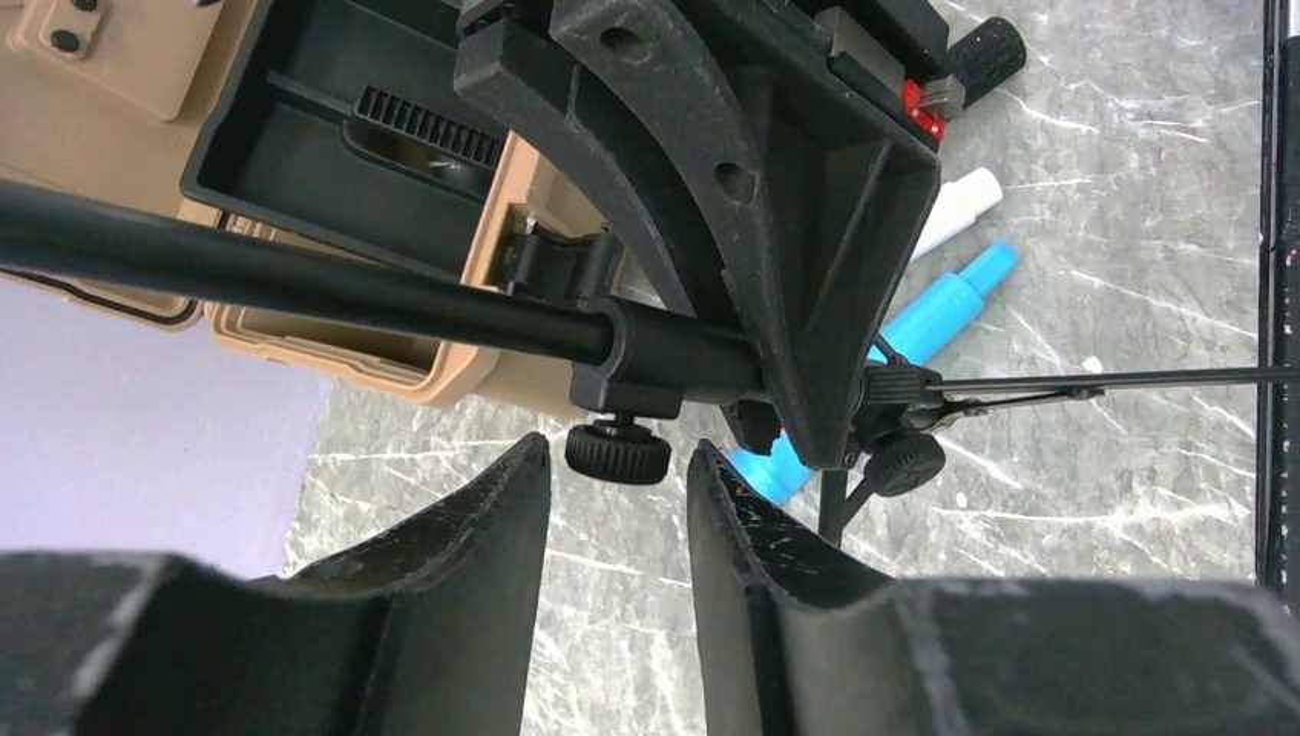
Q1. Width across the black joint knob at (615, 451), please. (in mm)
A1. 13

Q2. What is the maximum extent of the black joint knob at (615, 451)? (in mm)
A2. 21

